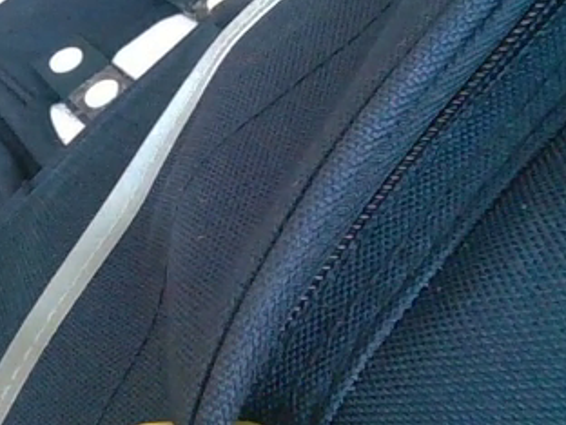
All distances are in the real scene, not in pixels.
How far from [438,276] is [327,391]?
20mm

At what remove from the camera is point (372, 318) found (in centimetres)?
9.1

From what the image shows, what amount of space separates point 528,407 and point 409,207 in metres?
0.027

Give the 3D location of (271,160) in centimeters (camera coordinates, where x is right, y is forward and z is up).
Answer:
(-0.2, 10.7, 0.8)

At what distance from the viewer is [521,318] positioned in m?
0.090

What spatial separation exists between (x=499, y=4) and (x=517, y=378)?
0.149 ft

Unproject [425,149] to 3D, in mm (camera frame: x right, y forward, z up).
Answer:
(17, 93, 8)

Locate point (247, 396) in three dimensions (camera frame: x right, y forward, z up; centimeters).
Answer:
(-0.4, 8.7, -2.2)

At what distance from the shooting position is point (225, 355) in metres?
0.084

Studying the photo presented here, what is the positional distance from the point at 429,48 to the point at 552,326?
3.6cm

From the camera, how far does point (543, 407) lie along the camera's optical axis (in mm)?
88

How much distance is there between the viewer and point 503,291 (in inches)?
3.61

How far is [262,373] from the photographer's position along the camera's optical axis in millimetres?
87

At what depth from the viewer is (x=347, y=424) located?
0.089m

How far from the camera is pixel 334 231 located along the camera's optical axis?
8.8 centimetres

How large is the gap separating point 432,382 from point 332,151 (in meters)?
0.030

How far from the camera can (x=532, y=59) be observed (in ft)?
0.321

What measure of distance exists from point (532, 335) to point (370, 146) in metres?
0.029
